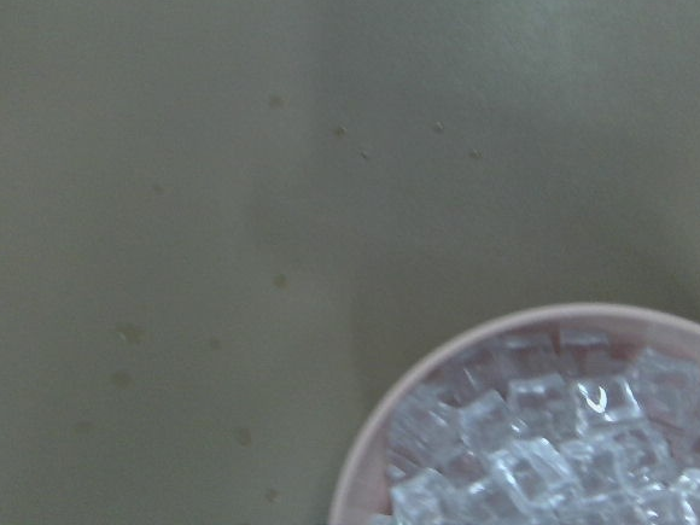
**Question:** From where this photo was taken, how far away is the surface at (258, 174)? Report lengths in millimeters. No need to be exact. Answer in a sentence.
**Answer:** The estimated depth of the surface at (258, 174) from the camera is 322 millimeters.

**Question:** how far away is the surface at (657, 257) from the surface at (589, 227)
Report lengths in millimeters. No need to be exact. Answer in a sentence.
**Answer:** A straight line from the surface at (589, 227) to the surface at (657, 257) would be 38 millimeters long.

**Question:** Does the surface at (589, 227) lie beyond 650 millimeters of the camera? (yes/no)
**Answer:** no

